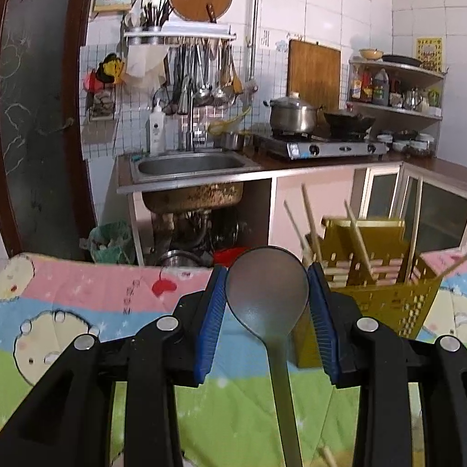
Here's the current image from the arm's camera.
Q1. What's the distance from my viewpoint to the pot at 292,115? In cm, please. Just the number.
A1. 133

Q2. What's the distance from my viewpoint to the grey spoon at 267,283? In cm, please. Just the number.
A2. 11

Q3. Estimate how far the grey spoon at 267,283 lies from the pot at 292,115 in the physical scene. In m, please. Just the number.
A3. 1.31

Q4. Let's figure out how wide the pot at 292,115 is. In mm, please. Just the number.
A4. 247

